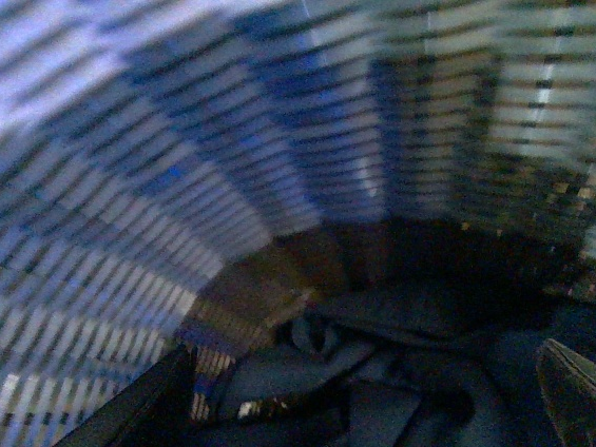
1. would 200 mm of forward travel leave the gripper short of the clothes at pixel (383, 423)
Answer yes or no.
No
2. would 200 mm of forward travel leave the gripper short of the woven basket at pixel (194, 158)
Answer yes or no.
No
3. what's the side-to-side gap from the fingers to the woven basket at pixel (194, 158)
62 mm left
4. Find the gripper-frame vertical offset from the pointing axis to the woven basket at pixel (194, 158).
16 mm up
5. To line the hand up with the clothes at pixel (383, 423), how far left or right, and how far up or down?
28 mm right, then 133 mm down
